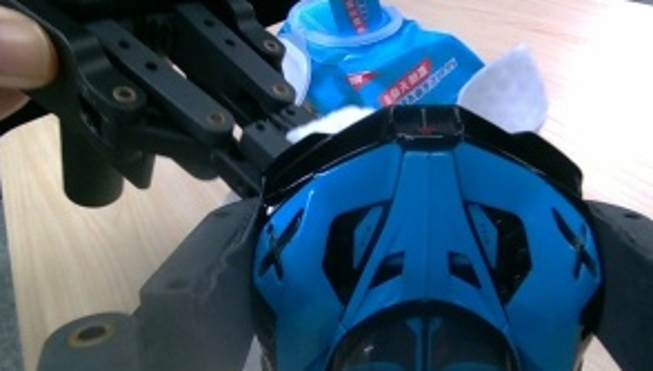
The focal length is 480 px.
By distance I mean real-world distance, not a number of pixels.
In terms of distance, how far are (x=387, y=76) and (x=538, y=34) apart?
0.226 metres

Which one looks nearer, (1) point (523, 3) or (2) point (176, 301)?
(2) point (176, 301)

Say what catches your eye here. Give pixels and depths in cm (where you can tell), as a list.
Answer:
- toy car (429, 269): 7.0 cm
- wipe (511, 87)

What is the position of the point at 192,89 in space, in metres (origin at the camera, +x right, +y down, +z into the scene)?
(-0.036, -0.026, 0.136)

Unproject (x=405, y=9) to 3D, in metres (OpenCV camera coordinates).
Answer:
(0.095, -0.208, 0.571)

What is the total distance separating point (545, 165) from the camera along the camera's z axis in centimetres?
7.7

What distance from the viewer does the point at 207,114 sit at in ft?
0.433

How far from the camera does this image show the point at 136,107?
0.415 ft

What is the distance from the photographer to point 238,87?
6.19 inches

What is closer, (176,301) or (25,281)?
(176,301)

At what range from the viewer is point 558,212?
0.073m

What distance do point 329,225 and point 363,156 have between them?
1.2cm

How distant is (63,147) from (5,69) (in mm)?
82

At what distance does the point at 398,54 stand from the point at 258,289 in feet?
0.911

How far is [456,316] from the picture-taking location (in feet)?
0.223

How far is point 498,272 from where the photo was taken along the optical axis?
0.232 ft

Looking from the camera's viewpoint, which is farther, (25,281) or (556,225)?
(25,281)

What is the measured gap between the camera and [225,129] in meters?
0.131
